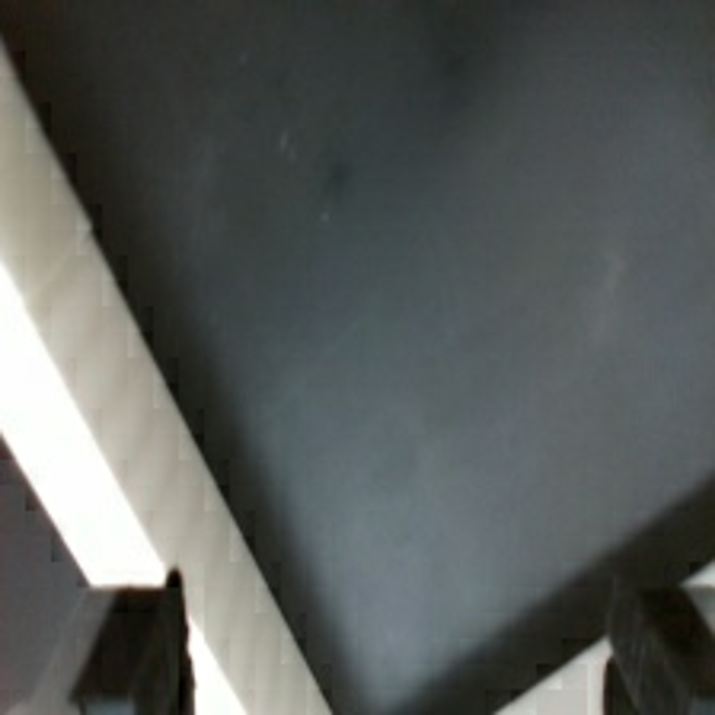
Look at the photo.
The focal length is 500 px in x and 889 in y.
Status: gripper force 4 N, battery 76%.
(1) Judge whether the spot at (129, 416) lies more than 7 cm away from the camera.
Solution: Yes.
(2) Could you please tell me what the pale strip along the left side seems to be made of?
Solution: It looks like a smooth, hard material, perhaps plastic or painted wood.
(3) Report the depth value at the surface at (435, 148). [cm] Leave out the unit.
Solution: 13.4
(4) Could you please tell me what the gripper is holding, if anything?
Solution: The gripper doesn't appear to be holding anything.
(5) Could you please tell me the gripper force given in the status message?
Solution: The gripper force is 4 N.
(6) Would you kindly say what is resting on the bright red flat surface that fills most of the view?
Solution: The surface is dark grey, not red.
